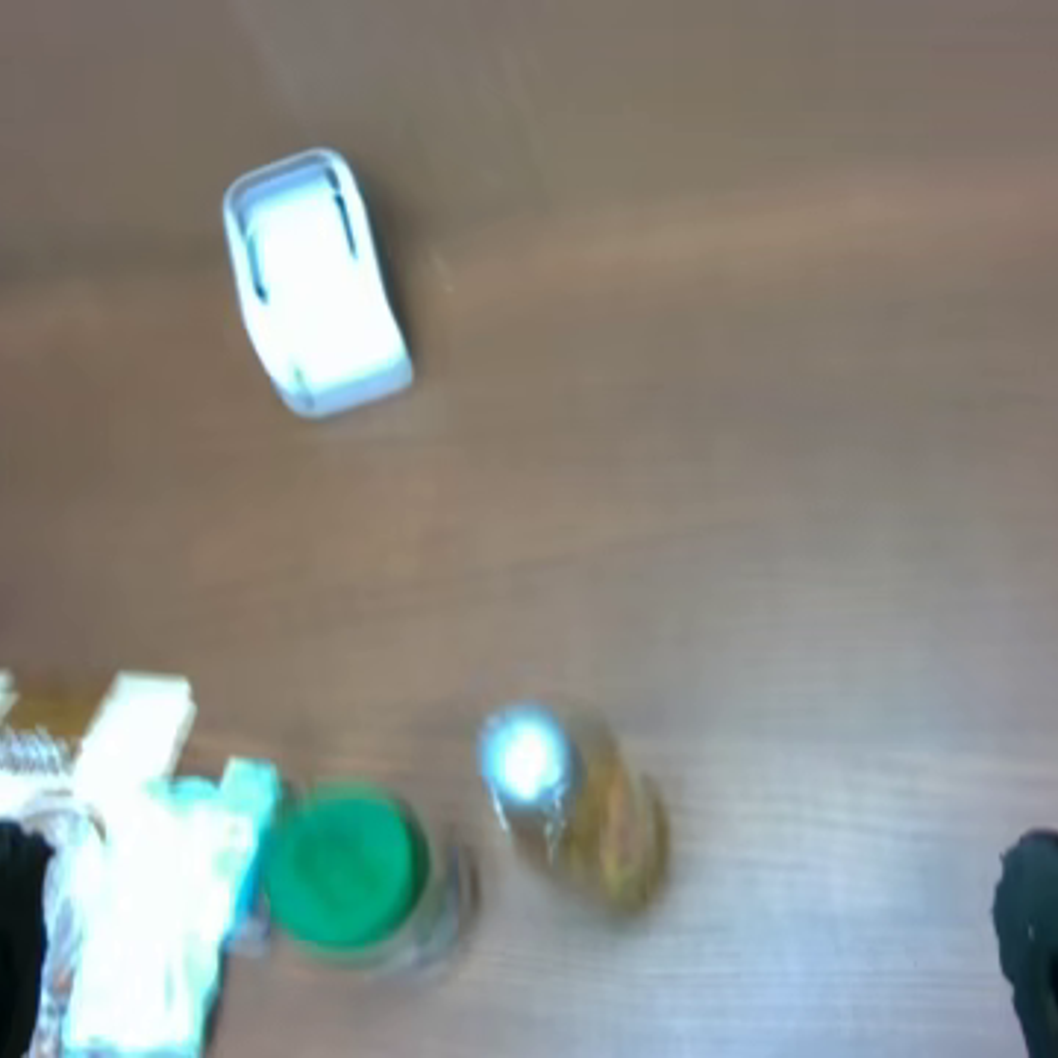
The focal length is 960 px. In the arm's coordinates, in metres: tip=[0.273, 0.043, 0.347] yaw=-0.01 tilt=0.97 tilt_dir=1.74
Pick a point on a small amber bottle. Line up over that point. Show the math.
Small amber bottle: pixel (568, 800)
Going straight down, the gripper lands at: (754, 1021)
Gap right in the picture: about -0.047 m
Gap up in the picture: about 0.061 m
Picture right, in the arm's axes = (cos(yaw), sin(yaw)) = (cos(-0.01), sin(-0.01)) = (1.000, -0.010)
Picture up, in the arm's axes = (-sin(yaw), cos(yaw)) = (0.010, 1.000)
Move = gap right * picture right + gap up * picture up = -0.047 * (1.000, -0.010) + 0.061 * (0.010, 1.000) = (-0.046, 0.061) m
Target = tip + move = (0.273, 0.043) + (-0.046, 0.061) = (0.227, 0.104) m
Distance to move = sqrt((-0.046)^2 + 0.061^2) = 0.076 m
Already lined up (within 0.02 m)? 0.076 >= 0.02, so no
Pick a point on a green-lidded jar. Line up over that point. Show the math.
Green-lidded jar: pixel (336, 877)
Going straight down, the gripper lands at: (754, 1021)
Gap right in the picture: about -0.159 m
Gap up in the picture: about 0.049 m
Picture right, in the arm's axes = (cos(yaw), sin(yaw)) = (cos(-0.01), sin(-0.01)) = (1.000, -0.010)
Picture up, in the arm's axes = (-sin(yaw), cos(yaw)) = (0.010, 1.000)
Move = gap right * picture right + gap up * picture up = -0.159 * (1.000, -0.010) + 0.049 * (0.010, 1.000) = (-0.159, 0.051) m
Target = tip + move = (0.273, 0.043) + (-0.159, 0.051) = (0.114, 0.094) m
Distance to move = sqrt((-0.159)^2 + 0.051^2) = 0.167 m
Already lined up (within 0.02 m)? 0.167 >= 0.02, so no
